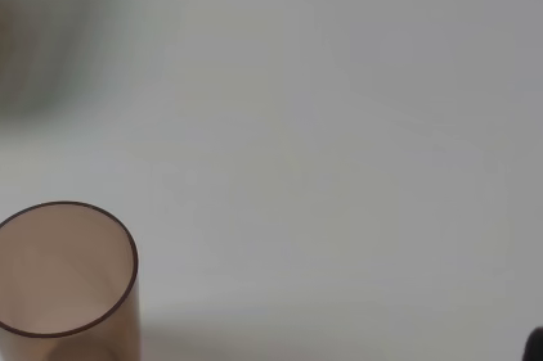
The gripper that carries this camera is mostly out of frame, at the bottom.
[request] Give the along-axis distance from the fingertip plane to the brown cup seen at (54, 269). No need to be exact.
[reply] about 23 centimeters
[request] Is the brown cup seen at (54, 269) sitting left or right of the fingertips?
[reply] left
